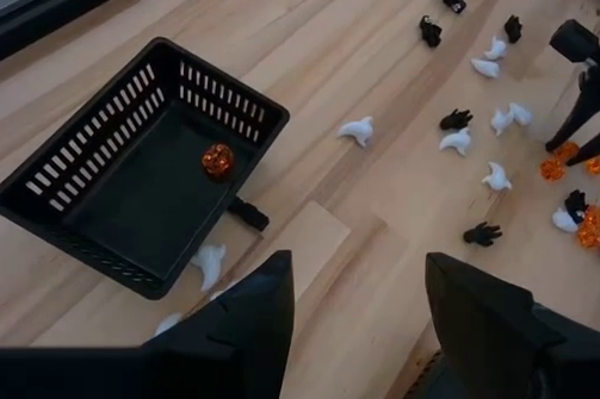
how far is the black basket at column 112, row 194 off the gripper centerline, left or right in cm? left: 17.4 centimetres
Tell me the along-axis distance from the gripper's tips to the orange rounded decoration at column 218, row 155. Use cm. 19.8 centimetres
Along the direction of approach, how far does the black basket at column 112, row 194 lie ahead of the tips in cm? 17.1 centimetres
How far in front of the end effector tip, along its axis, is the white ghost at column 359, row 129 in cm? 25.2 centimetres
Left or right of the gripper: the orange rounded decoration at column 218, row 155? left
